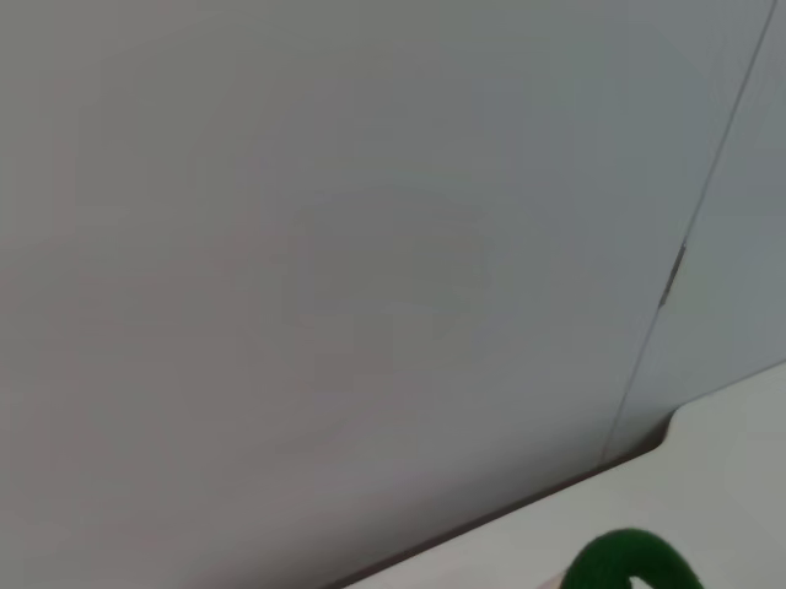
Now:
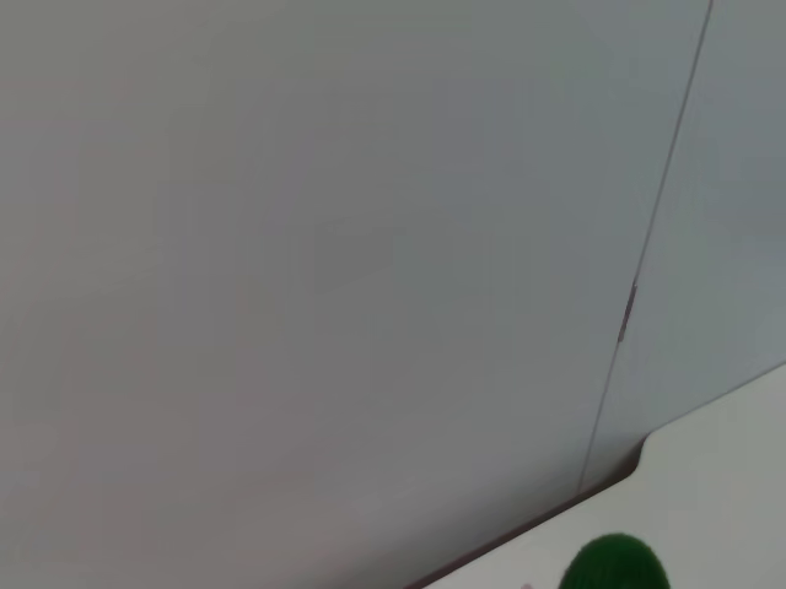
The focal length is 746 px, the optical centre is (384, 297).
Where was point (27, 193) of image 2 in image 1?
[57, 68]
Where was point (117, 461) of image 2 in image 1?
[134, 381]
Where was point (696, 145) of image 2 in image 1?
[765, 97]
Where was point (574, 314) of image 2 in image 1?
[618, 271]
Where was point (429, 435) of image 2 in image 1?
[457, 385]
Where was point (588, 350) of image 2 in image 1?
[628, 311]
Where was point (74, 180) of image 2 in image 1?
[108, 59]
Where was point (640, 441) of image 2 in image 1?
[669, 413]
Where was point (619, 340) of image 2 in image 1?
[661, 304]
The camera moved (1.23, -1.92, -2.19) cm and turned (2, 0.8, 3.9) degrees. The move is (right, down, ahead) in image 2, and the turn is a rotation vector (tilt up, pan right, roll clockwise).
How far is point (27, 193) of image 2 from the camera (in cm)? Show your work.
Match in image 1: (57, 68)
Lens distortion: small
Corrected for the turn = (57, 68) rotated by (-2, -0.8, -3.9) degrees = (34, 118)
Parallax in y = 118 − 193 = -75 px
Pixels from centre = 118 − 297 = -179 px
Depth = (focal length × move down − pixels from centre × move ahead) ÷ parallax = (746 × (-1.92) − (-179) × (-2.19)) ÷ (-75) = (-1432.32 − 392.01) ÷ (-75) = -1824.33 ÷ (-75) = 24.3 cm
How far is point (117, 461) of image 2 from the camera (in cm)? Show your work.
Match in image 1: (134, 381)
Lens distortion: small
Corrected for the turn = (134, 381) rotated by (-2, -0.8, -3.9) degrees = (128, 425)
Parallax in y = 425 − 461 = -36 px
Pixels from centre = 425 − 297 = 128 px
Depth = (focal length × move down − pixels from centre × move ahead) ÷ parallax = (746 × (-1.92) − 128 × (-2.19)) ÷ (-36) = (-1432.32 − (-280.32)) ÷ (-36) = -1152 ÷ (-36) = 32.0 cm
